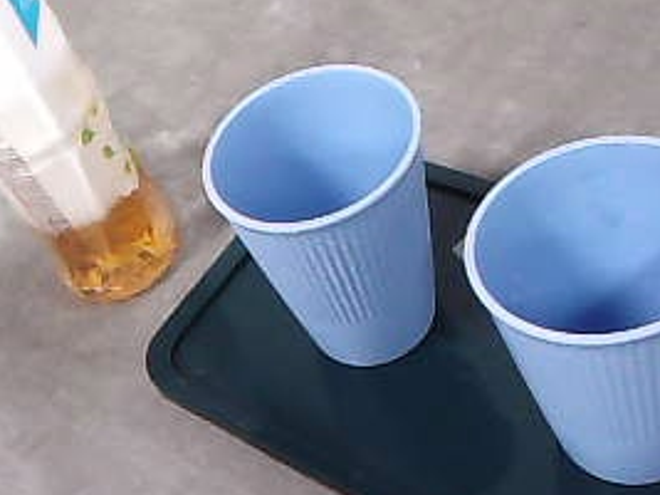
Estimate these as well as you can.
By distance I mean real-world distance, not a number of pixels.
How far is the point at (243, 377) located from the point at (280, 92)? Reply in plain English. -> ~0.128 m
How far is the point at (433, 73) located from the point at (283, 421)? Reply in plain English. -> ~0.214 m
How far is the point at (265, 372) located from the point at (634, 454)? Reply in plain English. -> ~0.165 m
Find which of the point at (433, 73) and the point at (268, 174) lies farther from the camera. Reply in plain English. -> That's the point at (433, 73).
the depth at the point at (283, 421)? Reply in plain English. -> 0.466 m, roughly.
Compute the depth difference, the point at (243, 377) minus the point at (634, 454). Reply in plain English. -> Close to 0.101 m.
Tell me how far into the scene the point at (280, 92) sits, measured from the camera. Reply in plain English. -> Approximately 0.442 m.
